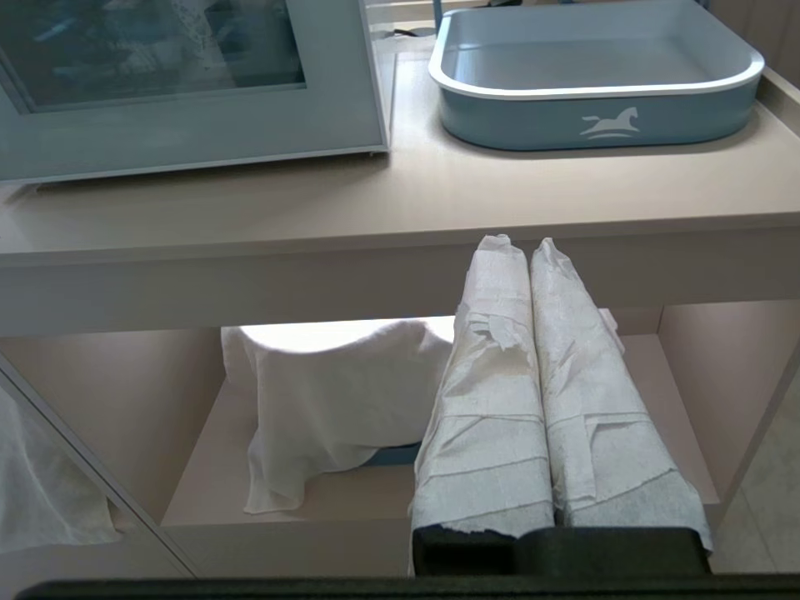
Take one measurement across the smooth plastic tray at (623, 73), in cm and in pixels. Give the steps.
True size ≈ 32.0 cm
Edge pixels: (435, 83), (763, 67)
Size in the image = sqrt((763 - 435)^2 + (83 - 67)^2) = 328 px
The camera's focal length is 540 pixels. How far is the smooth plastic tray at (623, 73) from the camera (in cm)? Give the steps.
Distance = focal length * true size / size in the image = 540 * 32.0 / 328 = 52.7 cm
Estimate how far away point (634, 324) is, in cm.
103.6
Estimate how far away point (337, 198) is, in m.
0.484
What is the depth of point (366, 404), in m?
0.746
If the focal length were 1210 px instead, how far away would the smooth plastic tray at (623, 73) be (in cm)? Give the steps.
Distance = focal length * true size / size in the image = 1210 * 32.0 / 328 = 118.0 cm
